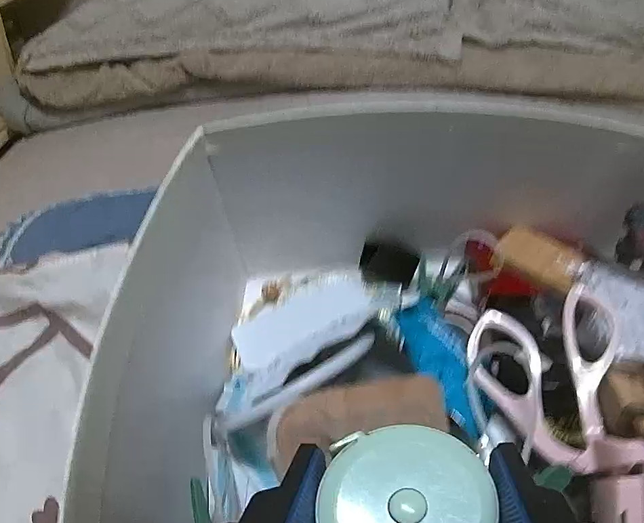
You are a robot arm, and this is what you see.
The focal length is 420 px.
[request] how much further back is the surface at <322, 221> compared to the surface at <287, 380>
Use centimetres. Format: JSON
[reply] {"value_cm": 10}
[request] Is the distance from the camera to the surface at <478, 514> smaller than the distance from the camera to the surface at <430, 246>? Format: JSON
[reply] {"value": true}
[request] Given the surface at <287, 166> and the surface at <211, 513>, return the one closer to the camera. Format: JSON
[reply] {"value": "surface at <211, 513>"}
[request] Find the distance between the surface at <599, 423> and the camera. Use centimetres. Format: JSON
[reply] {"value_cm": 12}
